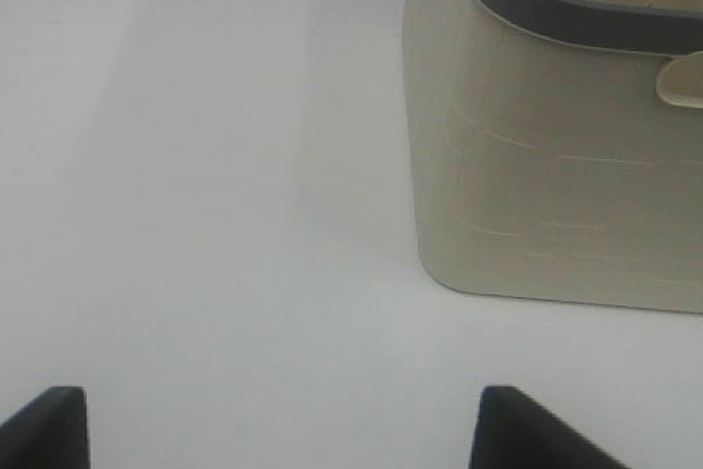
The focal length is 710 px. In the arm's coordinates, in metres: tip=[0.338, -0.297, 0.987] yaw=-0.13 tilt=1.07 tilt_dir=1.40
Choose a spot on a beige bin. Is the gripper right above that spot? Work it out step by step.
Beige bin: at (564, 149)
Spot straight below the gripper: below the image
Offset right in the image ≈ 0.151 m
Offset up in the image ≈ 0.207 m
Image right, in the arm's axes = (cos(yaw), sin(yaw)) = (cos(-0.13), sin(-0.13)) = (0.992, -0.130)
Image up, in the arm's axes = (-sin(yaw), cos(yaw)) = (0.130, 0.992)
Move = offset right × image right + offset up × image up = 0.151 × (0.992, -0.130) + 0.207 × (0.130, 0.992) = (0.177, 0.186) m
Goal = tip + move = (0.338, -0.297) + (0.177, 0.186) = (0.515, -0.111) m
Distance to move = √(0.177² + 0.186²) = 0.257 m
Lined up (within 0.02 m)? 0.257 ≥ 0.02, so no
